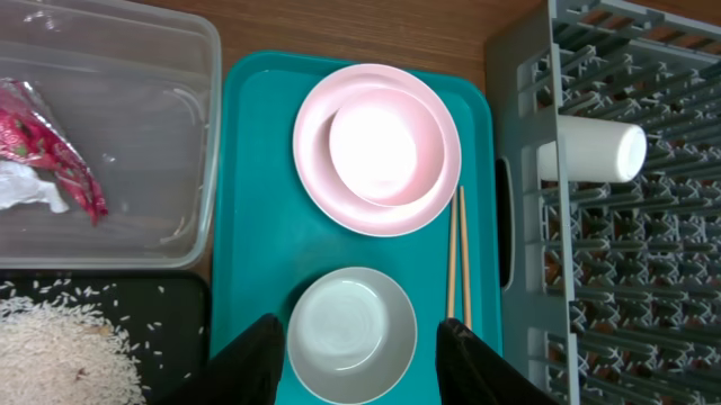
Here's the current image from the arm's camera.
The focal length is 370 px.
is the pale-pink plate at (368,218) too wide for a gripper opening of 8.7 centimeters?
Answer:
Yes
To reach the pink bowl at (386,135) in this image, which way should the pale-pink plate at (368,218) go vertically?
Answer:
Up
